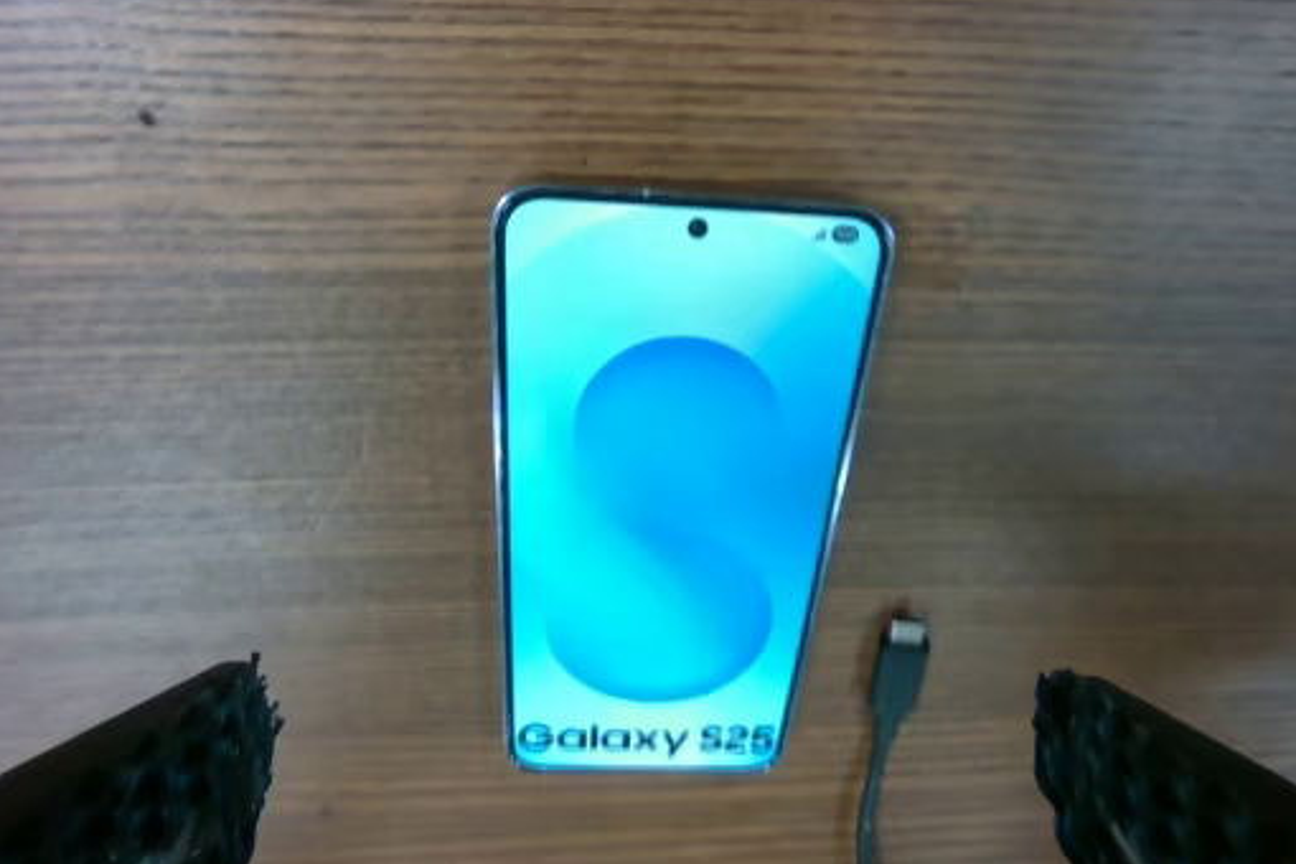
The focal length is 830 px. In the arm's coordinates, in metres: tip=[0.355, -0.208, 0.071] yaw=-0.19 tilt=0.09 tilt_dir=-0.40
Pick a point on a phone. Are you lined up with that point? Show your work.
Phone: pixel (682, 303)
Going straight down, the gripper lands at: (632, 423)
Gap right in the picture ~ 0.010 m
Gap up in the picture ~ 0.024 m
Picture right, in the arm's axes = (cos(yaw), sin(yaw)) = (cos(-0.19), sin(-0.19)) = (0.982, -0.189)
Picture up, in the arm's axes = (-sin(yaw), cos(yaw)) = (0.189, 0.982)
Move = gap right * picture right + gap up * picture up = 0.010 * (0.982, -0.189) + 0.024 * (0.189, 0.982) = (0.014, 0.022) m
New position = tip + move = (0.355, -0.208) + (0.014, 0.022) = (0.369, -0.186) m
Length of the move = sqrt(0.014**2 + 0.022**2) = 0.026 m
Lined up (within 0.02 m)? 0.026 >= 0.02, so no
